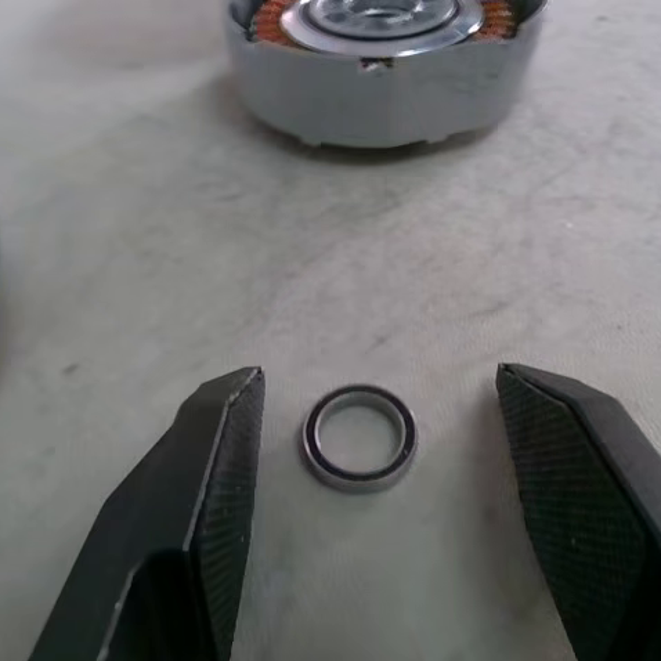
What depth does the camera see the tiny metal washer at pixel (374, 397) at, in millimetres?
107
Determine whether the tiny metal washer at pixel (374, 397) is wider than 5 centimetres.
No.
